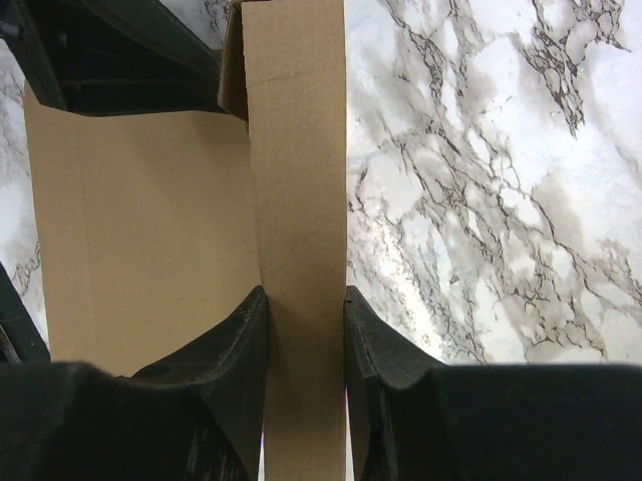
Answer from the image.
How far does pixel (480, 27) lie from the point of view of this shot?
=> 23.5 cm
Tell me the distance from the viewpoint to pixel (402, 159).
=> 24.7 cm
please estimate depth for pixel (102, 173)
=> 24.3 cm
